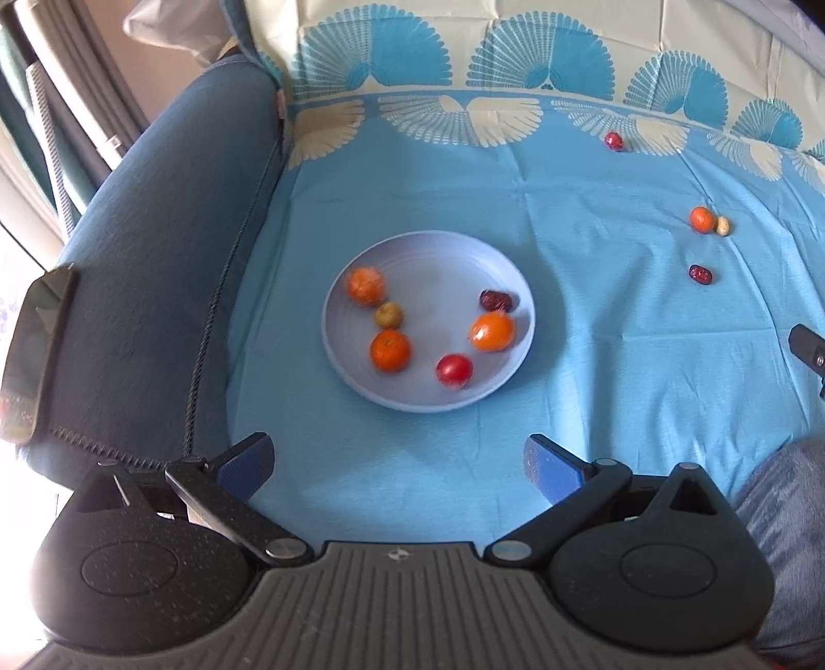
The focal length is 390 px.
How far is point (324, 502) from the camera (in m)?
0.30
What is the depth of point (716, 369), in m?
0.30
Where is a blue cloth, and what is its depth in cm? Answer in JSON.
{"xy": [648, 368], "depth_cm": 31.9}
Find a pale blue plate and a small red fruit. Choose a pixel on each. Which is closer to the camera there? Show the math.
Pale blue plate: pixel (436, 273), depth ≈ 39.1 cm
Small red fruit: pixel (454, 370), depth ≈ 31.8 cm
Compare the depths: 31.8 < 39.1
Answer: small red fruit
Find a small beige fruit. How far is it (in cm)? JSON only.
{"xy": [388, 315], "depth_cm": 35.6}
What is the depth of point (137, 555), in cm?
4.8
